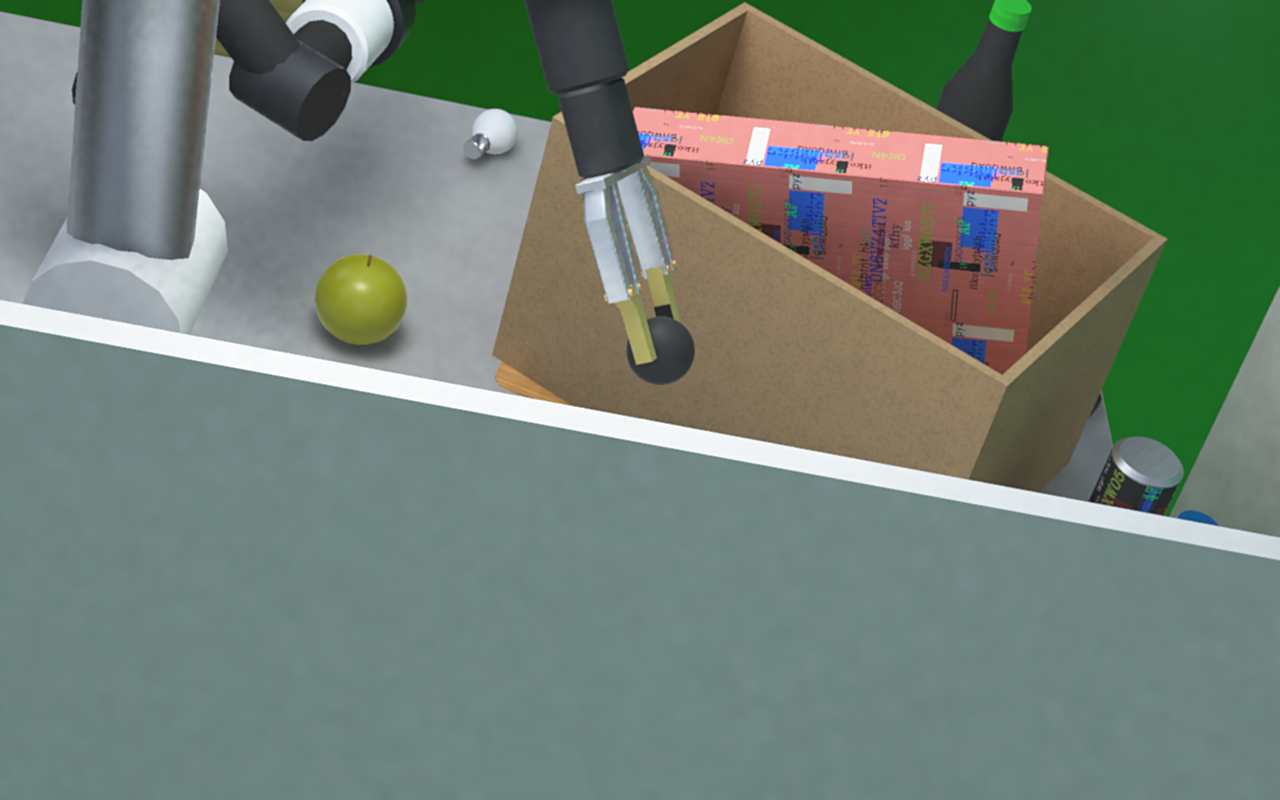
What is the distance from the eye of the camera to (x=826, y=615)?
5.132ft

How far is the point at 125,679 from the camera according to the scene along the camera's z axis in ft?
5.25

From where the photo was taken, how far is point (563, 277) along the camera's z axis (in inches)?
77.65

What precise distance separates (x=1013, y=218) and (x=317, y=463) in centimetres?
60.2

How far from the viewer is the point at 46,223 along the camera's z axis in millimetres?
2045

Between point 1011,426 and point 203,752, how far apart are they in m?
0.60

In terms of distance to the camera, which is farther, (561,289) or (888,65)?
(888,65)

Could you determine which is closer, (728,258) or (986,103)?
(728,258)

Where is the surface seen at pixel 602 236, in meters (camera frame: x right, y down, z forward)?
(-0.023, -0.098, 1.624)

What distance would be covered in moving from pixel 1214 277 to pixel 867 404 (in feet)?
6.45

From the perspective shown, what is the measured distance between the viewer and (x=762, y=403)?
1.92 m

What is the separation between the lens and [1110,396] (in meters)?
3.44

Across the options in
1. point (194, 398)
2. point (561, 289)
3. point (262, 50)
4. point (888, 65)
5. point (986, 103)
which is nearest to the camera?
point (194, 398)

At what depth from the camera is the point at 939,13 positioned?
4.11 metres

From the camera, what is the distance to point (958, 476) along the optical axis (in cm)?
184.6

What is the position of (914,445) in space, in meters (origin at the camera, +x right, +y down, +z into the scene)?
(0.189, 0.031, 1.856)
